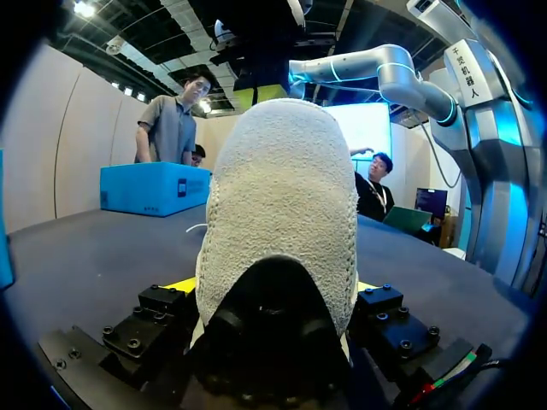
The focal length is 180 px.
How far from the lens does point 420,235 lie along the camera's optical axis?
0.902 metres

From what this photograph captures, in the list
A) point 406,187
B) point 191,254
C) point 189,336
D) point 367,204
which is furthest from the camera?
point 406,187

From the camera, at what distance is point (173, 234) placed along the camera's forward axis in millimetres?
286

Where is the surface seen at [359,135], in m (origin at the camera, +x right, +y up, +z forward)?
(0.911, 0.768, 1.617)

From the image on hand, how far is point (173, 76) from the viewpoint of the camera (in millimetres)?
3218

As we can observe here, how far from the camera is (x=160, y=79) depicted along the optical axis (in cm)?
312.5

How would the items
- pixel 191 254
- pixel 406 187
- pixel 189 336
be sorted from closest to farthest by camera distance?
1. pixel 189 336
2. pixel 191 254
3. pixel 406 187

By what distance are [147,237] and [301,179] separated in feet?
0.976

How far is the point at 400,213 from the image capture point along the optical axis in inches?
32.23

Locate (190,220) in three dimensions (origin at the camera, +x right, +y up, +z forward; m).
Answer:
(-0.195, -0.028, 0.399)

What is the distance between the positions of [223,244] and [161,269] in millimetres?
155

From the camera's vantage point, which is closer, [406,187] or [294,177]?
[294,177]

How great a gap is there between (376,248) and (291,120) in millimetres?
299

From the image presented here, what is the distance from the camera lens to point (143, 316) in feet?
0.161

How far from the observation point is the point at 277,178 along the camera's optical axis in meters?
0.064

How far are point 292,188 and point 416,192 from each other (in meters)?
2.901

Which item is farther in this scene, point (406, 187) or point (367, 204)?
point (406, 187)

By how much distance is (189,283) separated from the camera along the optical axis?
8.5 cm

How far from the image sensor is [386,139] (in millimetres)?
1443

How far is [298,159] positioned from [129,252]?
0.247 meters

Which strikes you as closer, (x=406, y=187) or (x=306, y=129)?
(x=306, y=129)

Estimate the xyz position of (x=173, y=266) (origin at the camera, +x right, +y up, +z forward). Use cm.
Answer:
(-11.3, -6.5, 17.8)

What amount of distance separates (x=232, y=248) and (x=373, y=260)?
240mm
